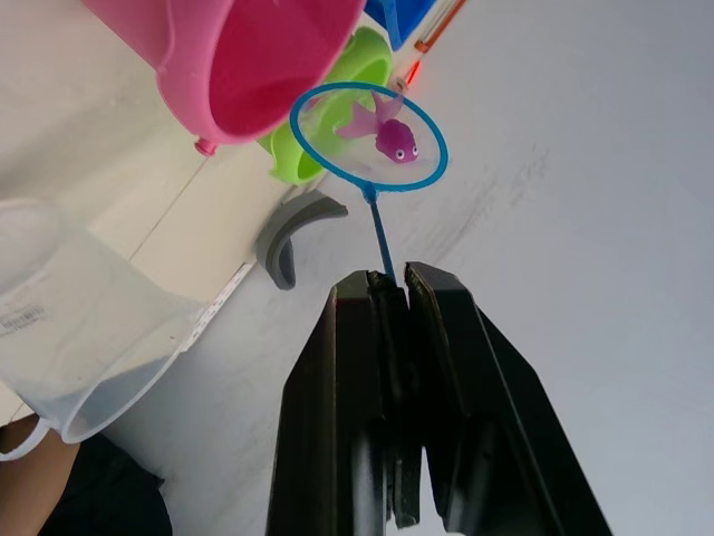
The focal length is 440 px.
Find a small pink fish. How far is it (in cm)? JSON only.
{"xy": [395, 139], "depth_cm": 22.3}
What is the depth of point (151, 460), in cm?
92.7
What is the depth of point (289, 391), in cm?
6.5
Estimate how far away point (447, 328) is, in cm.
6.7
